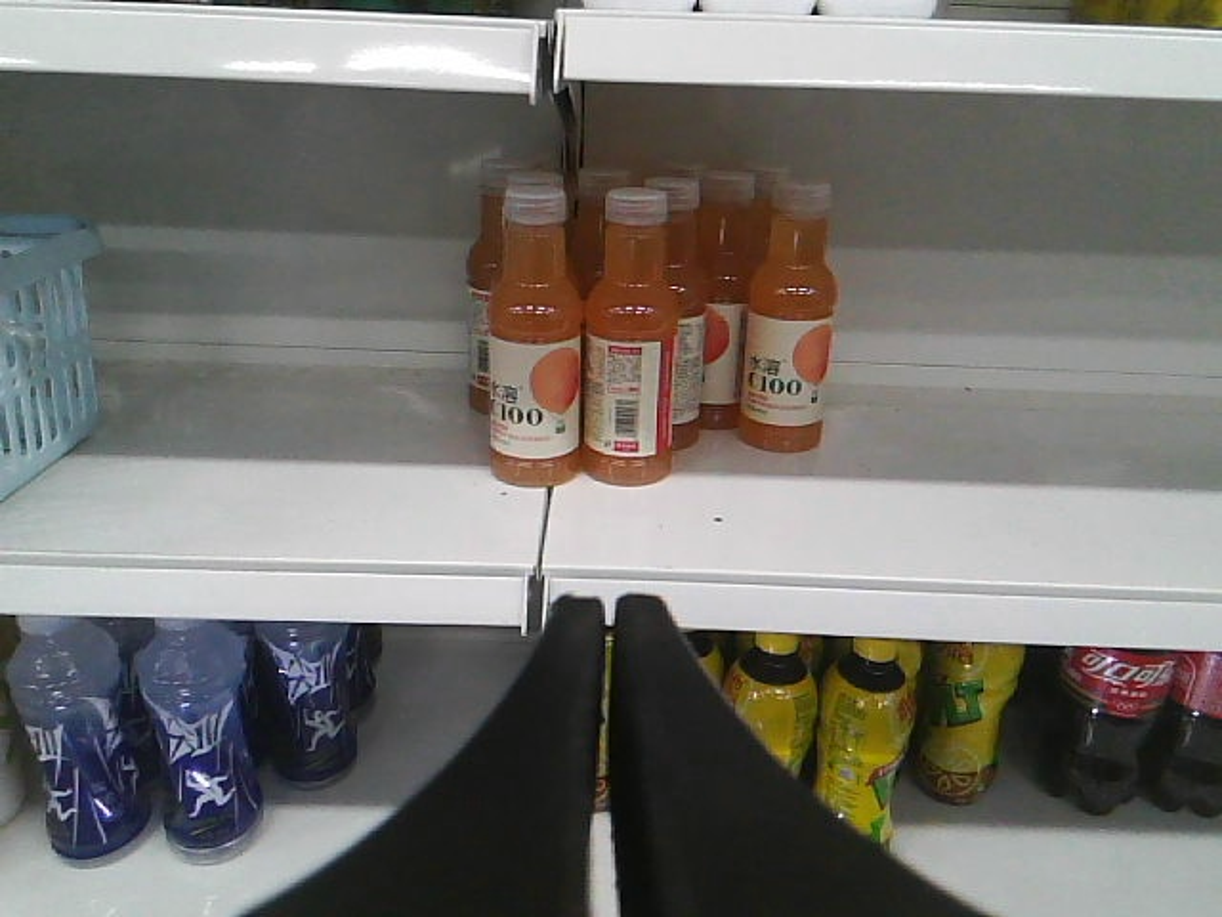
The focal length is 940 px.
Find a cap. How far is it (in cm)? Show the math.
Location: (631, 205)
Opposite edges: (606, 206), (665, 206)
Size in pixels = 665 - 606 = 59 px
Actual size ~ 3.7 cm
Distance from the camera = focal length * actual size / size in pixels = 940 * 3.7 / 59 = 58.9 cm
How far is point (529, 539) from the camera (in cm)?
58.0
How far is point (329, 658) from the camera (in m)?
0.756
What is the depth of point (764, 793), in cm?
7.5
